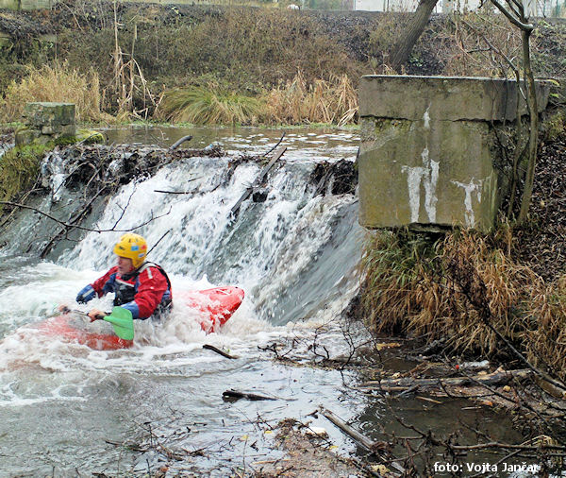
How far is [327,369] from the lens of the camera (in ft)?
19.0

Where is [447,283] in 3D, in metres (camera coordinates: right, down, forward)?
(1.29, 0.35, 6.09)

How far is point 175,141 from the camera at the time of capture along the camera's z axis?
14086 mm

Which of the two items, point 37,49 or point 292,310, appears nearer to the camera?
point 292,310

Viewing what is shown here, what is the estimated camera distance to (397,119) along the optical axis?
21.4 feet

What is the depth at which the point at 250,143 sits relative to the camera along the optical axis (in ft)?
44.6

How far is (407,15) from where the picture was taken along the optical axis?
24.2 metres

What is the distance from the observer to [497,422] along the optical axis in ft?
15.6

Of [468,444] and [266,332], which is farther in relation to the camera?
[266,332]

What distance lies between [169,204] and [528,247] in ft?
19.2

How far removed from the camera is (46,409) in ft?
17.3

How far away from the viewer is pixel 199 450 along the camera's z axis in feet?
14.5

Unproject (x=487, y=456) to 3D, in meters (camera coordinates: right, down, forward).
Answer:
(1.12, 1.19, 4.26)

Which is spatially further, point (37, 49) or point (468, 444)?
point (37, 49)

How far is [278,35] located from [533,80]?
58.9ft

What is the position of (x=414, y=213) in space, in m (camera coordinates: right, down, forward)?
(1.12, -0.21, 6.60)

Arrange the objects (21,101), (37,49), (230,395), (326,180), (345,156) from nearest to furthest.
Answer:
1. (230,395)
2. (326,180)
3. (345,156)
4. (21,101)
5. (37,49)

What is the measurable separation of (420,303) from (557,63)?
15698mm

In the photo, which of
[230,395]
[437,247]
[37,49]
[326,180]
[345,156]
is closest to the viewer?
[230,395]

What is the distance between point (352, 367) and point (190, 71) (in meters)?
17.8

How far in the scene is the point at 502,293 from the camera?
5816 millimetres

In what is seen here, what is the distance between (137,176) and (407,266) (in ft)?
20.2

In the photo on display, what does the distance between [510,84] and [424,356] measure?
244 cm
